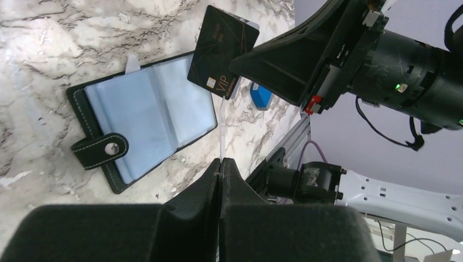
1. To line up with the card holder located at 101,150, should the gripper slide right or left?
left
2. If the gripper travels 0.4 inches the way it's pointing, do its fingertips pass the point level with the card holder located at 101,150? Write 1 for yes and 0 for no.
0
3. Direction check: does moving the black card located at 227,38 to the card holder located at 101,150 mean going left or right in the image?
left
